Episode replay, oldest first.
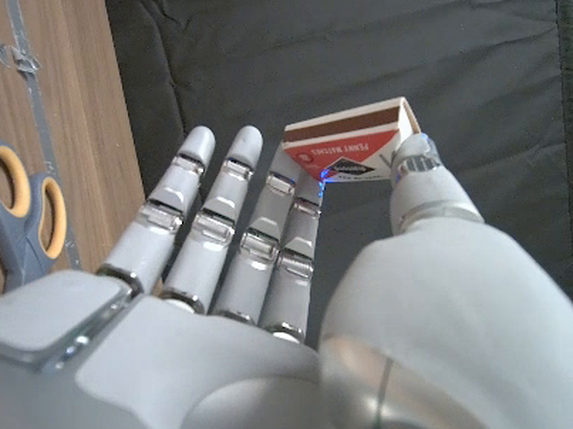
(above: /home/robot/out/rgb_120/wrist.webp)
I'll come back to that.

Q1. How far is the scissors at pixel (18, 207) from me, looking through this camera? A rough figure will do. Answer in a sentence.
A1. Its depth is about 204 millimetres.

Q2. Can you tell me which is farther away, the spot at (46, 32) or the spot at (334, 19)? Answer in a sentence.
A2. That's the spot at (334, 19).

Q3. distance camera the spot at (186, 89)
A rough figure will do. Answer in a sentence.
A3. It's roughly 547 millimetres from the lens.

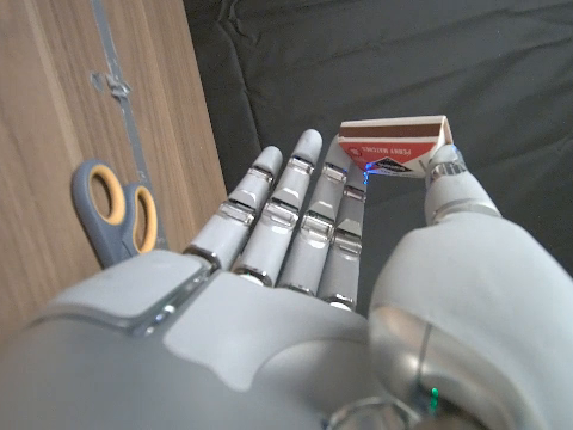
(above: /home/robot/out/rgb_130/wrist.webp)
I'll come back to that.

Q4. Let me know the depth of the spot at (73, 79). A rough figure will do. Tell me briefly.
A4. Depth: 244 millimetres.

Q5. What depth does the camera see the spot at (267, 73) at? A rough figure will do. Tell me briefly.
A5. About 544 millimetres.

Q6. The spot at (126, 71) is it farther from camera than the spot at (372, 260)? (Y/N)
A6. N

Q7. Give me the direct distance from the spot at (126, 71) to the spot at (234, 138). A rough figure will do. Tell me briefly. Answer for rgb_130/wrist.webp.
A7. Close to 252 millimetres.

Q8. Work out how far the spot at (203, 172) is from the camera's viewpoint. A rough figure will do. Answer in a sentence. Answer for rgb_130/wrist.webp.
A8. It's 469 millimetres away.

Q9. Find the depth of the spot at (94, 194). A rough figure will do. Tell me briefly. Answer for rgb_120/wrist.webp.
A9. Estimated at 345 millimetres.

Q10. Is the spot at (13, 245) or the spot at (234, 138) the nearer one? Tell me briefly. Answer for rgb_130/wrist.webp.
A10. Looks like the spot at (13, 245).

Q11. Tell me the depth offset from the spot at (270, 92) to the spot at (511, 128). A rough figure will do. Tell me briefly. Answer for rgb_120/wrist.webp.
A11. 94 millimetres more distance.

